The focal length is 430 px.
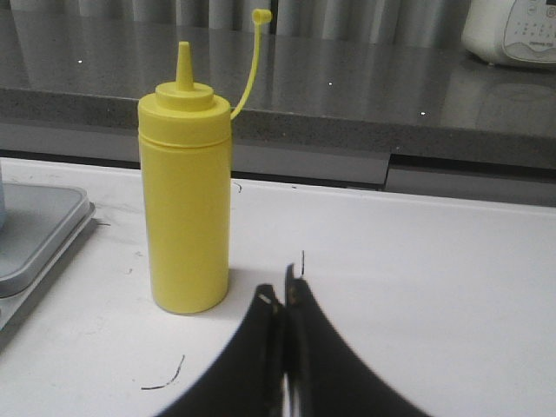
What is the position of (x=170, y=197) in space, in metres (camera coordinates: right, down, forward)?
(-0.070, -0.001, 0.287)

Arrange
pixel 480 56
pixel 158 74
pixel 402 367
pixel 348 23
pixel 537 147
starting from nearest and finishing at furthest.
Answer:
pixel 402 367 < pixel 537 147 < pixel 158 74 < pixel 480 56 < pixel 348 23

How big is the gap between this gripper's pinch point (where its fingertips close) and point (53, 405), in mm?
218

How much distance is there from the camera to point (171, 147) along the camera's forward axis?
0.887 feet

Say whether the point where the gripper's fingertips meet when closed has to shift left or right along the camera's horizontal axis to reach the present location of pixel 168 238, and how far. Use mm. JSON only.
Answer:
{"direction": "left", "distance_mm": 80}

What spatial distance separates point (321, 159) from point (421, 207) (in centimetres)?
13.6

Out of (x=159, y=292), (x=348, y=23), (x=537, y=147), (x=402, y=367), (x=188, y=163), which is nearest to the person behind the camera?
(x=188, y=163)

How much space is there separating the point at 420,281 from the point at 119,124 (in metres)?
0.391

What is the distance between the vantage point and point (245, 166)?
1.836ft

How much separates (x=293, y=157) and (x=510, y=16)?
0.561 m

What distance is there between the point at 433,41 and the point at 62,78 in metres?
0.864

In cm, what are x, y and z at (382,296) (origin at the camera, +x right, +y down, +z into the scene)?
(9.3, 8.5, 37.4)

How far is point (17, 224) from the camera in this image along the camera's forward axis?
36.6 cm

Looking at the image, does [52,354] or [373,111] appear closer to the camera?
[52,354]

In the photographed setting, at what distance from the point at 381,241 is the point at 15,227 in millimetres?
344

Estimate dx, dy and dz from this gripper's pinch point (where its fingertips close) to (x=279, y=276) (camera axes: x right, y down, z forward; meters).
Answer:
(0.000, 0.039, 0.271)

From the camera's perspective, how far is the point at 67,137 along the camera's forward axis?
551 mm

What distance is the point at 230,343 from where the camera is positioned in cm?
8.3

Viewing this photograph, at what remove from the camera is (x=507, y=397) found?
29.0 centimetres

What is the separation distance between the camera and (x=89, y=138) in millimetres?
549

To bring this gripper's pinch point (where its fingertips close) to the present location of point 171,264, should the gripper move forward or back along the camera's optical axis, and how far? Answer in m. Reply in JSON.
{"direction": "forward", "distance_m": 0.200}

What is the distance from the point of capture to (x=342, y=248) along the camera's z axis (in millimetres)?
436

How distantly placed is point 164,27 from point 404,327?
975 millimetres

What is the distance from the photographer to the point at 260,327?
0.287ft

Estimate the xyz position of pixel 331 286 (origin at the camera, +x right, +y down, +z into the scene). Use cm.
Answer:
(5.0, 7.8, 38.1)

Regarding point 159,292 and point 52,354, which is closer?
point 52,354

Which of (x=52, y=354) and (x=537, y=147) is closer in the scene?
(x=52, y=354)
